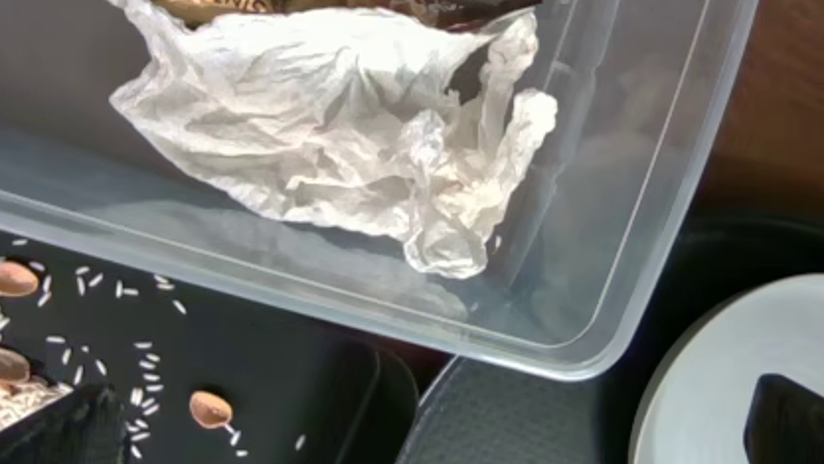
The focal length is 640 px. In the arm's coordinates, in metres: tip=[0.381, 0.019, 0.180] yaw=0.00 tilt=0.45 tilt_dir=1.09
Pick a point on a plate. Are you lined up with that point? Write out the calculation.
Plate: pixel (821, 330)
Going straight down, the gripper lands at: (347, 243)
Gap right in the picture ~ 0.248 m
Gap up in the picture ~ -0.054 m
Picture right, in the arm's axes = (cos(yaw), sin(yaw)) = (cos(0.00), sin(0.00)) = (1.000, 0.000)
Picture up, in the arm's axes = (-sin(yaw), cos(yaw)) = (0.000, 1.000)
Move = gap right * picture right + gap up * picture up = 0.248 * (1.000, 0.000) + (-0.054) * (0.000, 1.000) = (0.248, -0.054) m
Goal = tip + move = (0.381, 0.019) + (0.248, -0.054) = (0.629, -0.035) m
Distance to move = sqrt(0.248**2 + (-0.054)**2) = 0.254 m
Lined up (within 0.02 m)? 0.254 >= 0.02, so no
